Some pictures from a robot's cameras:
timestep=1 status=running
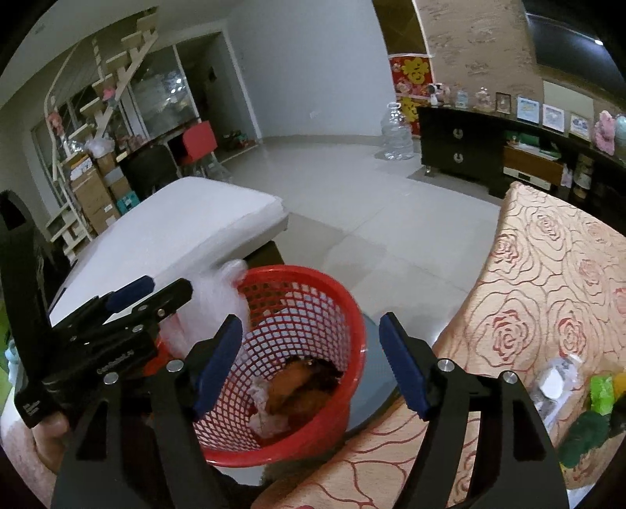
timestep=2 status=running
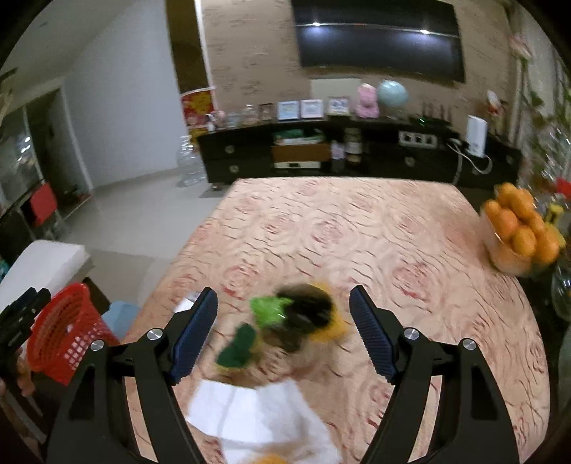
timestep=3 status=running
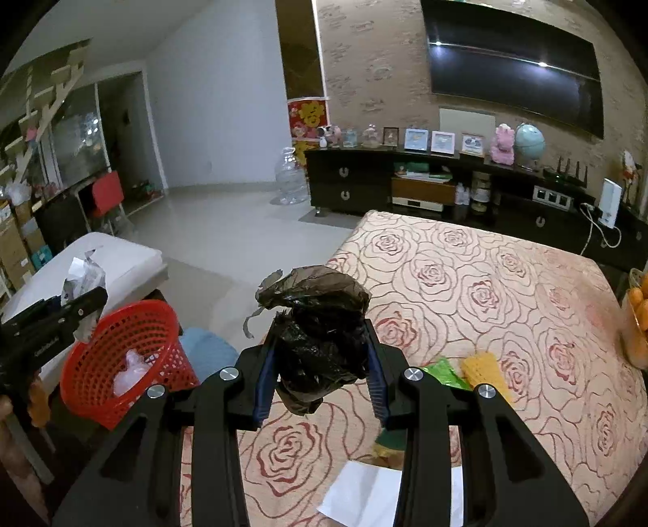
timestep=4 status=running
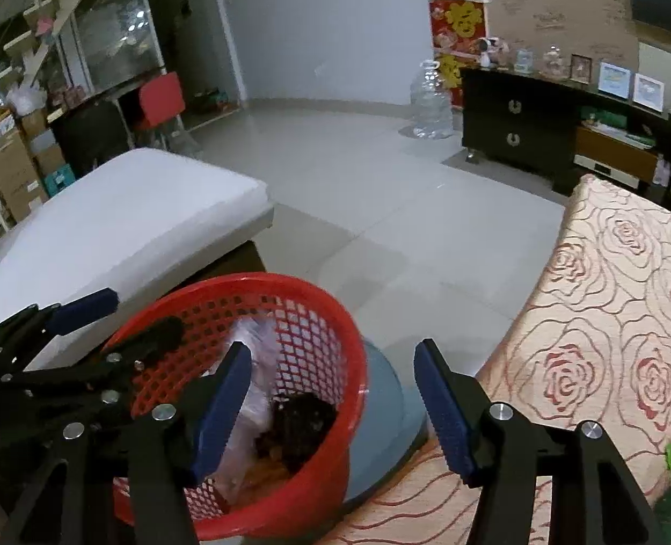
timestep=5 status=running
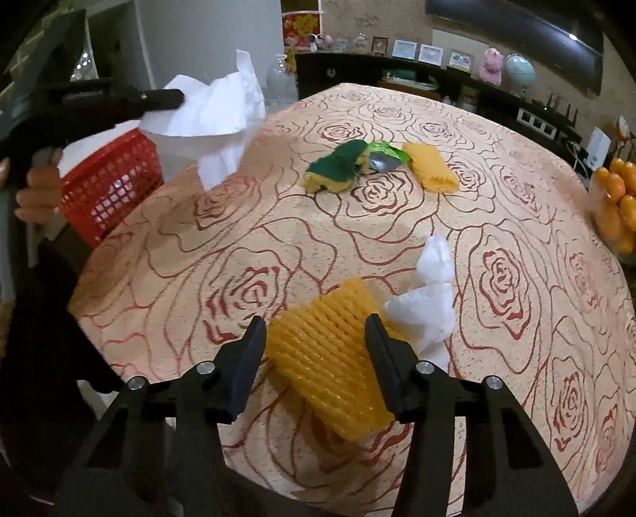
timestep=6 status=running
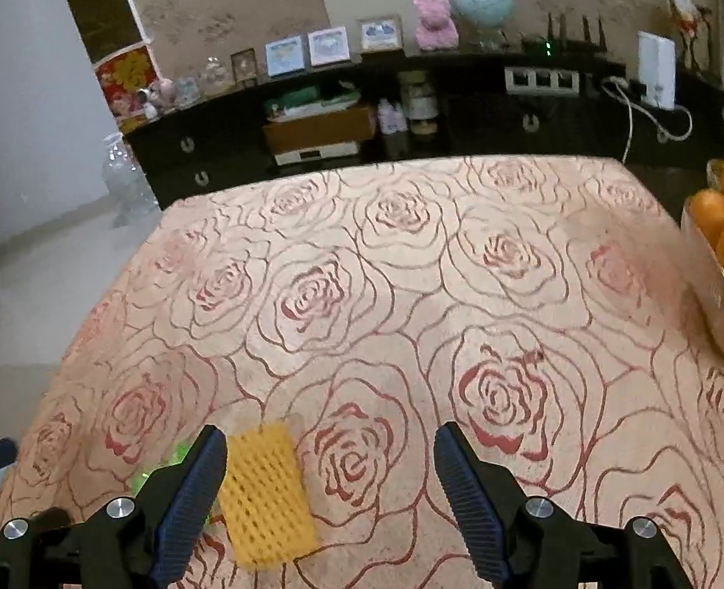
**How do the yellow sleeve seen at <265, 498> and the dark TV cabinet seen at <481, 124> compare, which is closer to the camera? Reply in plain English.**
The yellow sleeve is closest.

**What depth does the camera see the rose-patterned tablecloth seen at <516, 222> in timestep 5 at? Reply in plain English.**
Roughly 18.9 cm from the viewpoint.

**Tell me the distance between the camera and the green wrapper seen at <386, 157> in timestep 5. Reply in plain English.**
The green wrapper seen at <386, 157> in timestep 5 sits about 22.2 cm away.

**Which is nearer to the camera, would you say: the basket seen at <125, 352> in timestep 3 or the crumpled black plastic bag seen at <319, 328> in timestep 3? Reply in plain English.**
The nearer one is the crumpled black plastic bag.

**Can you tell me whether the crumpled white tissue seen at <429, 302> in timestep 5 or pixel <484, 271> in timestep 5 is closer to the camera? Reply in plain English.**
The closer one is the crumpled white tissue seen at <429, 302> in timestep 5.

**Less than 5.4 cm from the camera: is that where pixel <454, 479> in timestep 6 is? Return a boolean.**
false

